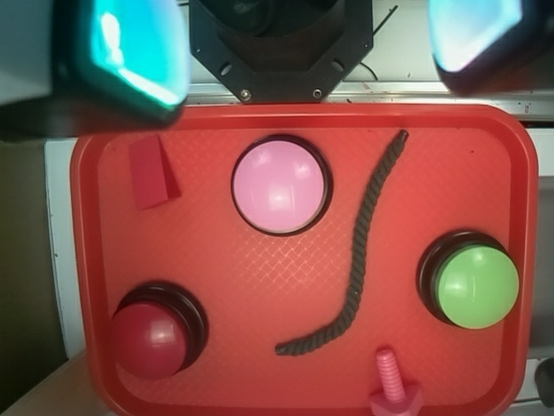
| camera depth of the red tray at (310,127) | 28.5 cm. |
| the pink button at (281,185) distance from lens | 25.9 cm. |
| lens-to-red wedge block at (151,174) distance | 29.1 cm. |
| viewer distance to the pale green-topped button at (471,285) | 25.6 cm. |
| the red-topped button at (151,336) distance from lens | 28.7 cm. |
